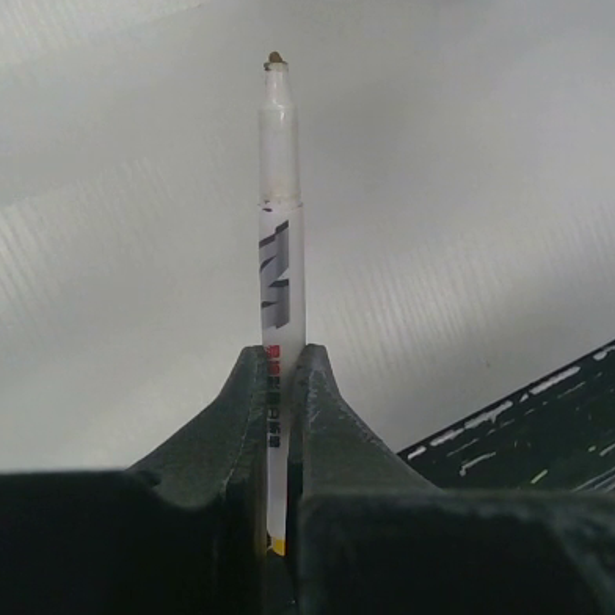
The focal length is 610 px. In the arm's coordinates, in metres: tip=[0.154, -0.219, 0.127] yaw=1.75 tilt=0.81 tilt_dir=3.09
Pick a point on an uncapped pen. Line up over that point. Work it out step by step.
Uncapped pen: pixel (280, 212)
Where the gripper would land: (234, 303)
Gap right in the image ~ -0.005 m (as if seen from straight overhead; perspective puts the point's pixel right of the landing spot)
Gap up in the image ~ 0.035 m
Image right, in the arm's axes = (cos(yaw), sin(yaw)) = (cos(1.75), sin(1.75)) = (-0.178, 0.984)
Image up, in the arm's axes = (-sin(yaw), cos(yaw)) = (-0.984, -0.178)
Move = gap right * image right + gap up * image up = -0.005 * (-0.178, 0.984) + 0.035 * (-0.984, -0.178) = (-0.034, -0.011) m
New position = tip + move = (0.154, -0.219) + (-0.034, -0.011) = (0.120, -0.230) m
Length of the move = sqrt((-0.034)**2 + (-0.011)**2) = 0.036 m
Lined up to begin with (within 0.02 m)? 0.036 >= 0.02, so no
